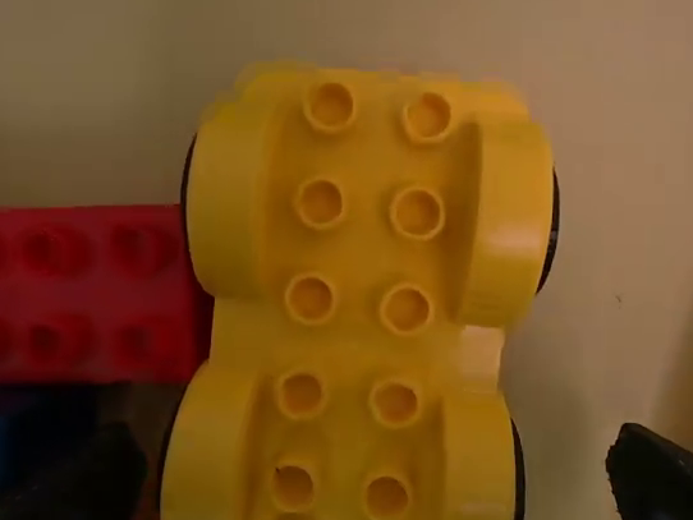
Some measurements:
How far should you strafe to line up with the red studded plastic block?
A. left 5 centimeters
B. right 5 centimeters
A
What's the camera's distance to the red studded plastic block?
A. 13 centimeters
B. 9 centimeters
B
